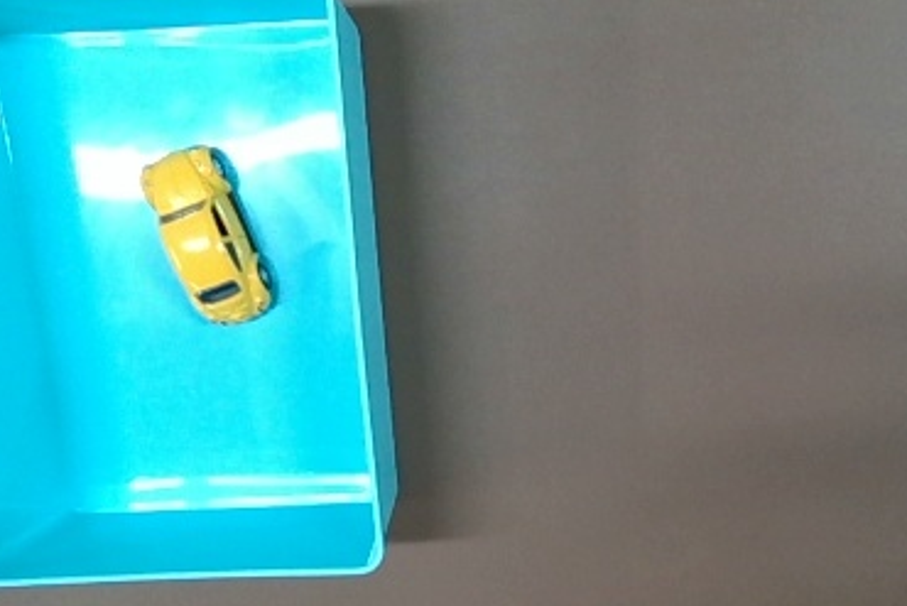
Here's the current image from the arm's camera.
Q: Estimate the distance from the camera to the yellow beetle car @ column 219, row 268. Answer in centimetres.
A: 55.7 centimetres.
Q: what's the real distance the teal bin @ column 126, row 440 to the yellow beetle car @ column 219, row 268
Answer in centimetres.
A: 14.8 centimetres.
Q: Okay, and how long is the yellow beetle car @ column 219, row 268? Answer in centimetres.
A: 10.2 centimetres.
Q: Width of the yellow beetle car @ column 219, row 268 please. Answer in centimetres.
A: 4.5 centimetres.
